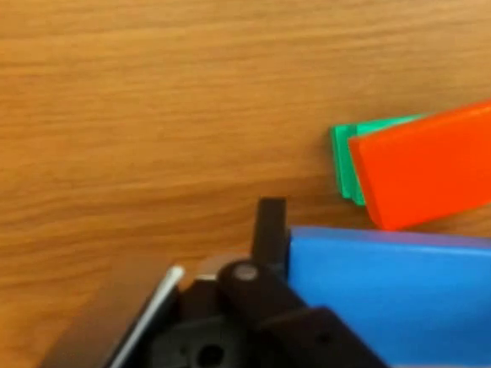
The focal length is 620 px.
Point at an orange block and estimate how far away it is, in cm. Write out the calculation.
Position in the image: (461, 157)
Endpoints: (448, 111), (474, 207)
Apparent size = √((474 − 448)² + (207 − 111)²) = 99 px
Actual size ≈ 3.0 cm
Depth = focal length × actual size ÷ apparent size = 620 × 3.0 ÷ 99 = 18.8 cm
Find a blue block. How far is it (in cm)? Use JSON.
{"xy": [419, 301], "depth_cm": 14.1}
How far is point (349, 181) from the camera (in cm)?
25.4
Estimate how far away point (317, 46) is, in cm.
27.0
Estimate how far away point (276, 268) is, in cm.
12.5
